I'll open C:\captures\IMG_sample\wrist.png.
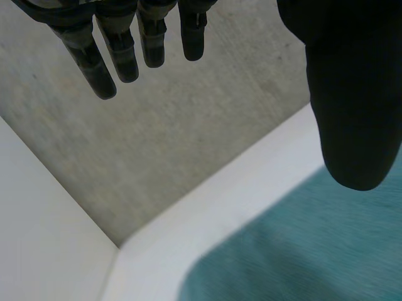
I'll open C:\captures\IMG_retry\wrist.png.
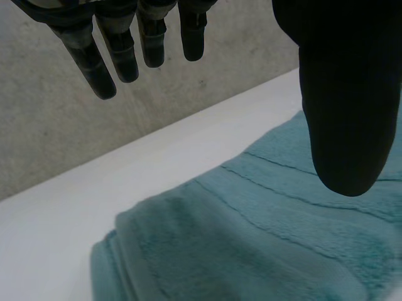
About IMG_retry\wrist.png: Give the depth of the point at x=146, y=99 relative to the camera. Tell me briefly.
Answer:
Approximately 64.6 cm.
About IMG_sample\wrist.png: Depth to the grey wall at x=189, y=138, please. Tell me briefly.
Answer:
About 66.7 cm from the camera.
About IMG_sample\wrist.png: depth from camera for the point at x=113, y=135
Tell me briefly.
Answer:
Depth: 63.7 cm.
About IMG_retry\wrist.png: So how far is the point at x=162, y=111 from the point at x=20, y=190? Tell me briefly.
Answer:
About 38.2 cm, straight-line.
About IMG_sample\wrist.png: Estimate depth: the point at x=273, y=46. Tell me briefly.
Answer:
Estimated at 66.3 cm.
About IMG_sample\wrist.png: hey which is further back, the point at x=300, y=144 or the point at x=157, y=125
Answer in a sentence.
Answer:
That would be the point at x=157, y=125.
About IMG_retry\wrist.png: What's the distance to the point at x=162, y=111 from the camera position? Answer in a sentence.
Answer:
That's 67.4 cm.
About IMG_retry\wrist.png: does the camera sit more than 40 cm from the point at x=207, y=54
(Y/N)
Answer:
Y.
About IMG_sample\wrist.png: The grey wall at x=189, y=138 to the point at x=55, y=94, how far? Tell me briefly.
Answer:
About 35.1 cm, straight-line.
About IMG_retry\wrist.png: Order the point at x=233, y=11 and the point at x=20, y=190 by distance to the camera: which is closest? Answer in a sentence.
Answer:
The point at x=20, y=190 is the nearer one.
